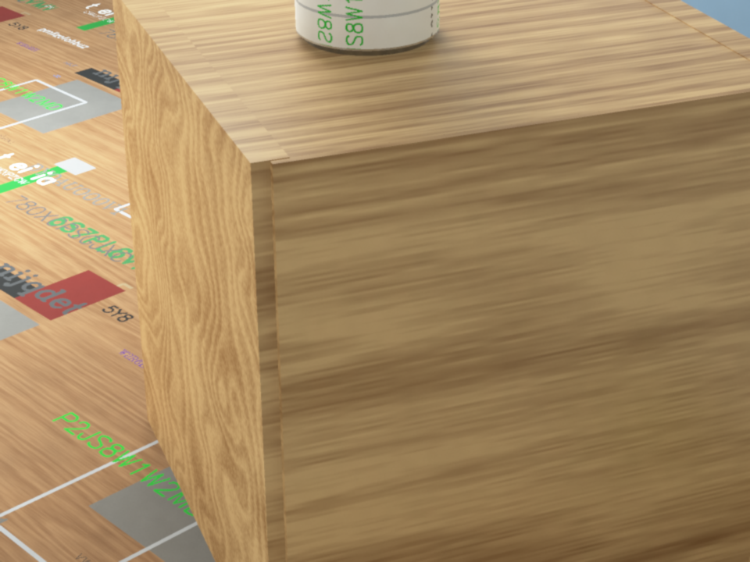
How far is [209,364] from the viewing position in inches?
32.94

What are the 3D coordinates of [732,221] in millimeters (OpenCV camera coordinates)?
(175, -29, 793)

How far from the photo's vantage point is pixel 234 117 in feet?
2.417

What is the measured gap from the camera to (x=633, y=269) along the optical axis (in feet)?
2.573

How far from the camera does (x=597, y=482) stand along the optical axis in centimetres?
83.6

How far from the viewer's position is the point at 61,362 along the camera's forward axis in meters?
1.111

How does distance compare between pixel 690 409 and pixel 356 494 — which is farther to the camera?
pixel 690 409

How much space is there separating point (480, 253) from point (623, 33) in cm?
16.8

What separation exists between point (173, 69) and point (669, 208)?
0.823 ft

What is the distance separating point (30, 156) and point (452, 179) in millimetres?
788

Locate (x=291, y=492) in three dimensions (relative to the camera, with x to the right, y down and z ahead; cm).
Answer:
(-3.9, 10.0, 76.8)

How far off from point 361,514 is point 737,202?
23.8cm

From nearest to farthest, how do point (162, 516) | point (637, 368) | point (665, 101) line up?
point (665, 101)
point (637, 368)
point (162, 516)

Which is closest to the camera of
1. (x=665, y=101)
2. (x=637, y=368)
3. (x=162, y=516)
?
(x=665, y=101)

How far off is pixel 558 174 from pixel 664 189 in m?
0.059

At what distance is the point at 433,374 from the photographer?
30.25 inches

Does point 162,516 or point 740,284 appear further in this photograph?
point 162,516

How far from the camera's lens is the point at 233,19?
865 mm

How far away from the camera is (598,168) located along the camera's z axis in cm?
75.1

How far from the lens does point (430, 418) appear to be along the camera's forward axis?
2.556ft

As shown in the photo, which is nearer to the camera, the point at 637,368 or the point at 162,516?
the point at 637,368

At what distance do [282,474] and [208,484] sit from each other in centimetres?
13.8

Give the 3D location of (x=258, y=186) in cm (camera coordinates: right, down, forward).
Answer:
(-5.0, -4.0, 69.6)
